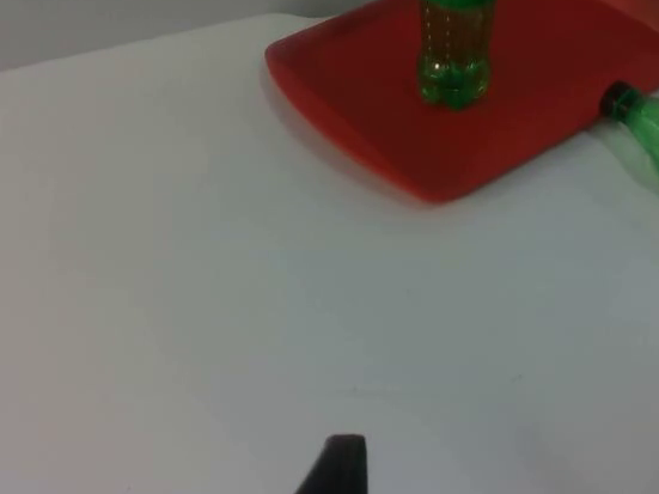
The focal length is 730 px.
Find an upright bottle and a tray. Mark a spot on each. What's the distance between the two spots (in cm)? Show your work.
Upright bottle: at (453, 54), depth ≈ 59.9 cm
Tray: at (360, 79), depth ≈ 66.3 cm
Offset in the image plane ≈ 7.8 cm
Depth offset = 66.3 - 59.9 = 6.4 cm
Straight-line distance = √(offset in the image plane² + depth offset²) = √(7.8² + 6.4²) = 10.1 cm
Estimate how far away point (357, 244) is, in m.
0.538
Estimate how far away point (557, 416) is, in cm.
44.6
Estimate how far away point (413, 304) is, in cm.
50.2
